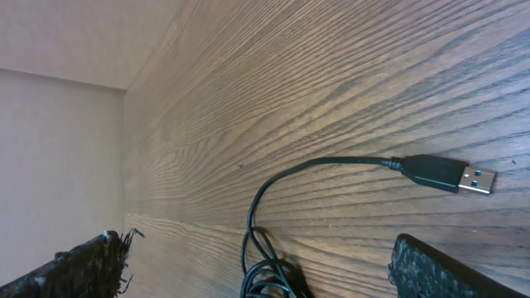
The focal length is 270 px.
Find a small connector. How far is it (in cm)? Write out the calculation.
Pixel: (445, 174)
Edge pixels: (438, 188), (445, 158)
Apparent size = √((445 − 438)² + (188 − 158)²) = 31 px
True size ≈ 1.6 cm
Distance from the camera = focal length × true size / apparent size = 270 × 1.6 / 31 = 13.9 cm
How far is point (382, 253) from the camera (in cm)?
17.4
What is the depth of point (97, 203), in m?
0.797
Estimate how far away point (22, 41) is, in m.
0.583
